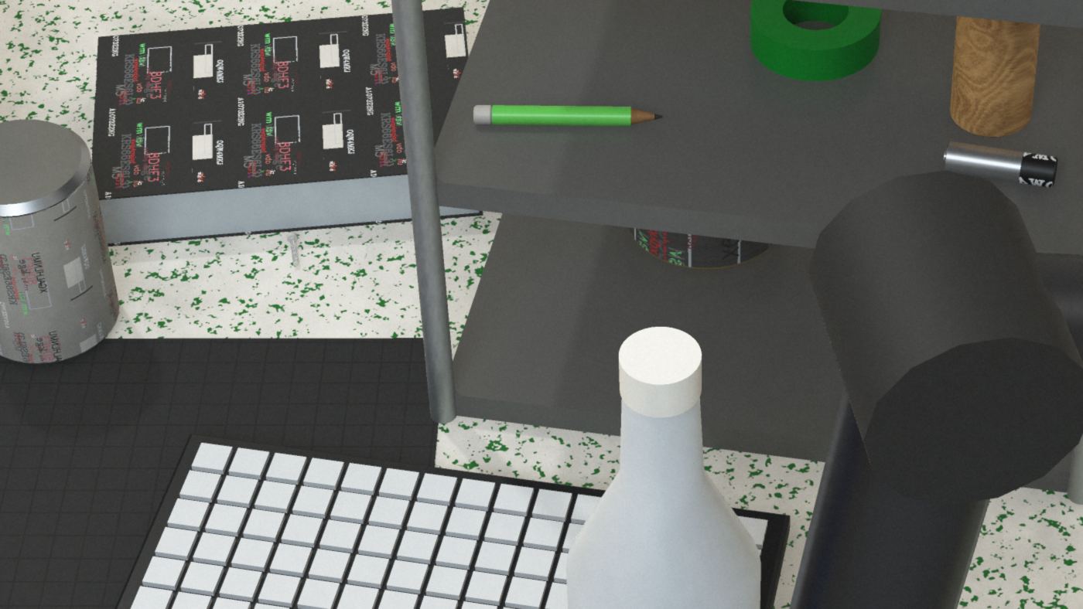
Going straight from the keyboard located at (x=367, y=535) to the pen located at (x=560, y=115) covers 0.2 meters.
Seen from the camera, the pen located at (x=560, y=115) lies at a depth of 1.3 meters.
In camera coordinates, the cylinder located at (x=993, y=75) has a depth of 1.3 meters.
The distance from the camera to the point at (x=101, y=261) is 1.5 meters.
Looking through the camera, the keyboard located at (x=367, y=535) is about 1.4 meters away.
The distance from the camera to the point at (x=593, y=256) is 1.5 meters.
